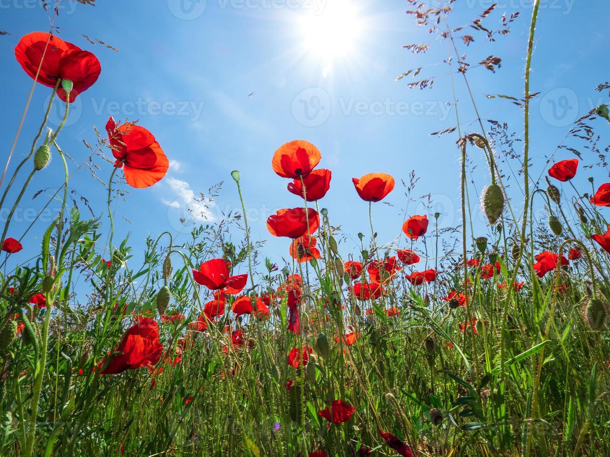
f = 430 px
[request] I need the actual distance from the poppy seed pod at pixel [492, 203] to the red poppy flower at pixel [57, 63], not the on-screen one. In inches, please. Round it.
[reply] 12 in.
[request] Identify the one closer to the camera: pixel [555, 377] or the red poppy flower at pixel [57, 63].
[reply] The red poppy flower at pixel [57, 63].
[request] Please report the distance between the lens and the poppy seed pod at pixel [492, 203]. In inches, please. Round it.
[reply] 10 in.
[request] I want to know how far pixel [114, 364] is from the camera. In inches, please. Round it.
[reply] 12 in.
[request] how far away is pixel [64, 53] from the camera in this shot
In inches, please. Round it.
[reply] 12 in.
